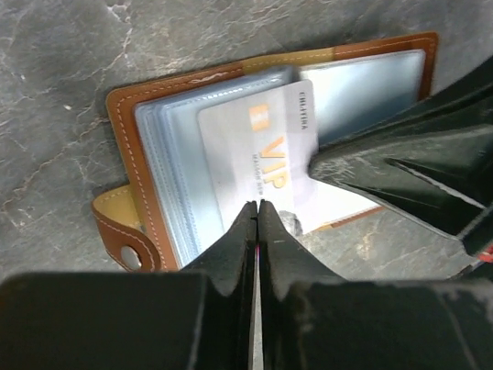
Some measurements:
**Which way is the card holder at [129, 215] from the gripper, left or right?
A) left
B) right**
A

